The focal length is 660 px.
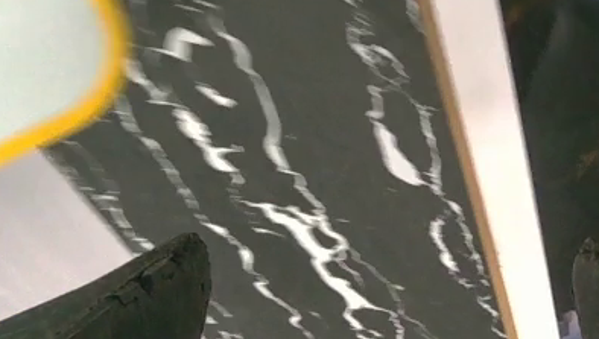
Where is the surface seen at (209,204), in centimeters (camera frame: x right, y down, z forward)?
(-3.4, 1.4, 26.6)

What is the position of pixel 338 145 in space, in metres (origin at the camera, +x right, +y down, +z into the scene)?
(0.014, -0.008, 0.219)

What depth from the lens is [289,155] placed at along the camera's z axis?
0.759 feet

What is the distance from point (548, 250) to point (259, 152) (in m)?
0.105

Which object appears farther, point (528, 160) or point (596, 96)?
point (528, 160)

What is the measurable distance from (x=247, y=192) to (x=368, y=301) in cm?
6.8

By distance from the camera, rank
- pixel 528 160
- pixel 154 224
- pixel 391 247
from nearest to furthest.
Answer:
pixel 528 160 → pixel 391 247 → pixel 154 224

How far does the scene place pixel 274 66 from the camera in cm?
20.8

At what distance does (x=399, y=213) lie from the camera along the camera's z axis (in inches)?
9.01

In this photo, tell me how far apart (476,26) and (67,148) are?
17.5 centimetres

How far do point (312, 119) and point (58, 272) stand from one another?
6.82 inches

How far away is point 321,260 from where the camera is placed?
10.32 inches

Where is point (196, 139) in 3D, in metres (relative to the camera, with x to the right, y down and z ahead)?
(-0.035, -0.011, 0.244)

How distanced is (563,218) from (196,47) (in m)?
0.129

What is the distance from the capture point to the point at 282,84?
0.695 feet

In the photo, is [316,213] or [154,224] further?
[154,224]

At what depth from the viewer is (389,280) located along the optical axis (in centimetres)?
25.5

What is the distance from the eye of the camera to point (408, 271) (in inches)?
9.74

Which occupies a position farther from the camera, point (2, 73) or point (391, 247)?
point (391, 247)

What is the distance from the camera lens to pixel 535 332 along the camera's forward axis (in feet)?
0.786

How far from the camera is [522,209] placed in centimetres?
20.4

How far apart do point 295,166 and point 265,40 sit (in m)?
0.050

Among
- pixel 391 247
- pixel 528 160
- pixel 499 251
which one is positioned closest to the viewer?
pixel 528 160
